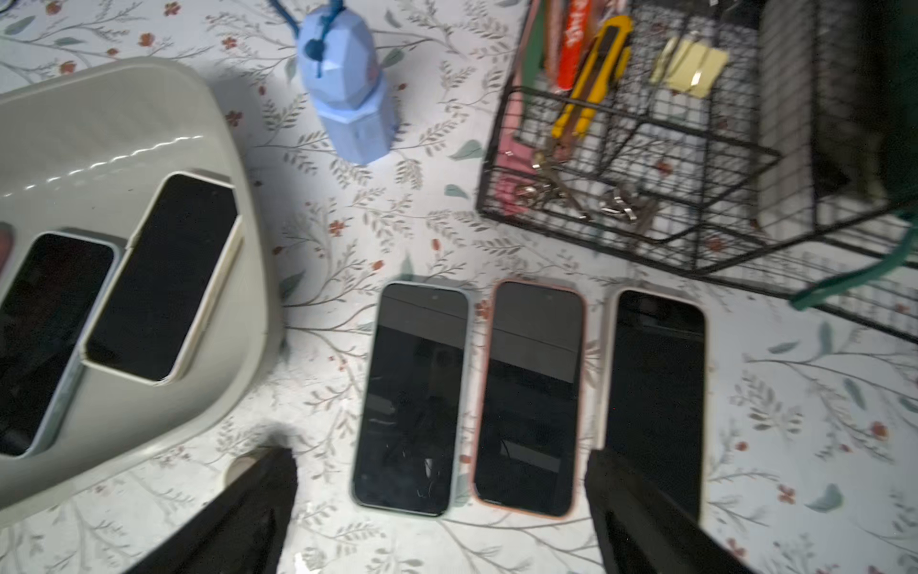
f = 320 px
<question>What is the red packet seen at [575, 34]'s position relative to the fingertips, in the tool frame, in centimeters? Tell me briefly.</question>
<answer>The fingertips need to go 9.2 centimeters right, 13.5 centimeters up and 22.5 centimeters forward.</answer>
